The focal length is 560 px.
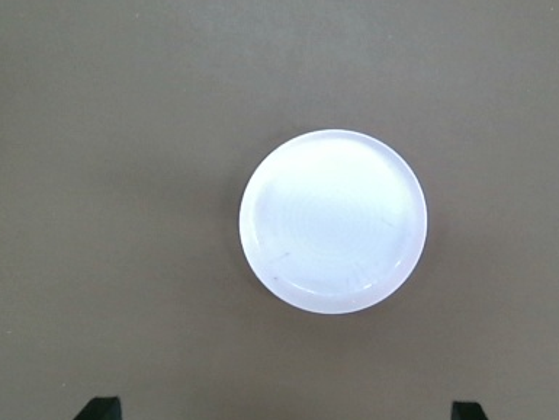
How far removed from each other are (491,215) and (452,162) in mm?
70

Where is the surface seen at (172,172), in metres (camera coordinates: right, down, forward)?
(-0.105, -0.037, 0.568)

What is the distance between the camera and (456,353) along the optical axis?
585 millimetres

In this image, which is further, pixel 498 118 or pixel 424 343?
pixel 424 343

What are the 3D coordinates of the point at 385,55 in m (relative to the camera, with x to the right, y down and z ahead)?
(0.103, -0.149, 0.536)

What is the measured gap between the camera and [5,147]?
57.2cm

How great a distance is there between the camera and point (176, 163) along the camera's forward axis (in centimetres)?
56.6

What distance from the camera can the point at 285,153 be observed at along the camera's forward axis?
54.9cm

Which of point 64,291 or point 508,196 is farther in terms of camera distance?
point 64,291

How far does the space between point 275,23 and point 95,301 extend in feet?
1.093

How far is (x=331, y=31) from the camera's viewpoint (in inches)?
21.07

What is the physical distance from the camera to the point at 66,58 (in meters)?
0.554

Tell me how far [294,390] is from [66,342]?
0.243 metres

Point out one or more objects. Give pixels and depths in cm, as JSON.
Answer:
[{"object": "small white plate", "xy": [333, 224], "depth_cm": 56.5}]

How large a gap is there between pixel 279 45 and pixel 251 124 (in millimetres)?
80

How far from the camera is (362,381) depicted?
596 mm

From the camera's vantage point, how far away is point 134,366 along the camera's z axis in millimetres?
605
